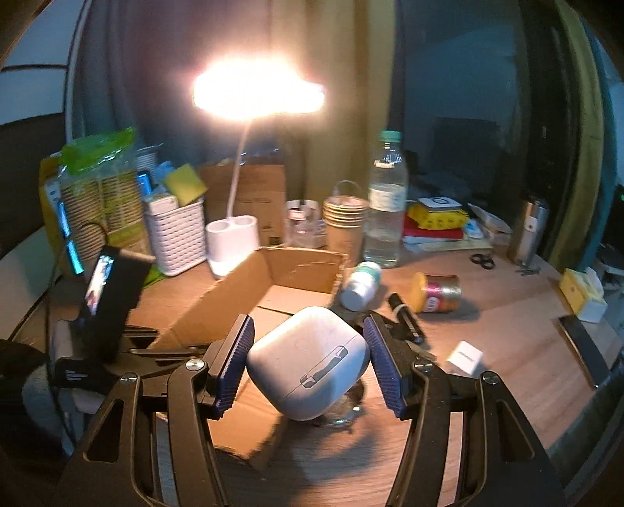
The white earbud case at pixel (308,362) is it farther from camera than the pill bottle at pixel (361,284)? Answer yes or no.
No.
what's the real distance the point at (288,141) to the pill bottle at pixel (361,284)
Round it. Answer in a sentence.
From the point at (288,141) to the pill bottle at pixel (361,284) it is 0.35m.
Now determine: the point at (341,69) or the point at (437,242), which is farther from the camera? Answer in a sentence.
Of the pair the point at (341,69) and the point at (437,242), the one farther out is the point at (437,242).
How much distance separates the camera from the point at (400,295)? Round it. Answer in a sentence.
Seen from the camera, the point at (400,295) lies at a depth of 0.34m.
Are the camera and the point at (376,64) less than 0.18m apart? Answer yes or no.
No.
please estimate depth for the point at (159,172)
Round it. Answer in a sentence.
The point at (159,172) appears at a camera distance of 0.36m.
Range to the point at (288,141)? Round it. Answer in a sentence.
As far as I can tell, the point at (288,141) is 0.48m from the camera.
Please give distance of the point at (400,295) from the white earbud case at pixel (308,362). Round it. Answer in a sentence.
The estimated distance from the white earbud case at pixel (308,362) to the point at (400,295) is 0.29m.
